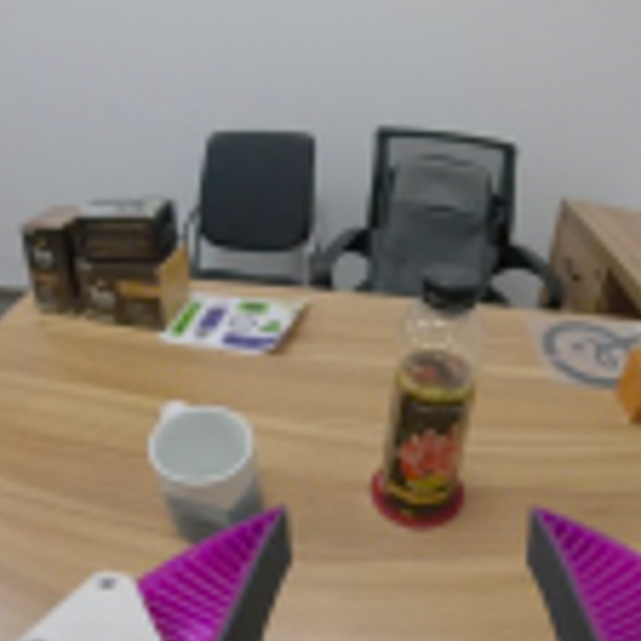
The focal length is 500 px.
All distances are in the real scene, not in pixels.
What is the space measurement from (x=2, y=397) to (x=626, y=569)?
67.6 cm

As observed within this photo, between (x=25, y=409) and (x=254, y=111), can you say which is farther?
(x=254, y=111)

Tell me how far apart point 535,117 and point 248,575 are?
1.83 meters

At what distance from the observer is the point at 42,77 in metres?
1.70

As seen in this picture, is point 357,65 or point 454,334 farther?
point 357,65

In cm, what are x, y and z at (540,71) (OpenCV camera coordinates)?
(73.5, -89.2, 148.1)

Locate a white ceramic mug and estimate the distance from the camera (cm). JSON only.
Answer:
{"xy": [203, 454], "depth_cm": 44.0}

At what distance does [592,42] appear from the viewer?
4.541 feet

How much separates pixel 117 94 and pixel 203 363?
1.59m

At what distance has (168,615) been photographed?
0.298 feet

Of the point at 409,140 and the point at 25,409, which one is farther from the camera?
the point at 409,140

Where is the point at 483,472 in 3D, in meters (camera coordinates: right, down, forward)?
(0.162, 0.156, 0.474)

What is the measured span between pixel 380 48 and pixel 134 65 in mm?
943

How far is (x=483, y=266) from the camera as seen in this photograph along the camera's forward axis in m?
1.32

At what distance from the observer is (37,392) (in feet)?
1.86

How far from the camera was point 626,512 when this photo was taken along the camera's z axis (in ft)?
1.34

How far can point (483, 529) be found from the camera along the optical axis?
411mm

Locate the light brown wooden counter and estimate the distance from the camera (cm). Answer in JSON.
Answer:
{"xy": [60, 466], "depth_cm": 46.5}

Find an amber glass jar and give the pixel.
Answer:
[432, 420]

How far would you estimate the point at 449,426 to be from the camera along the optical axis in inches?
14.50
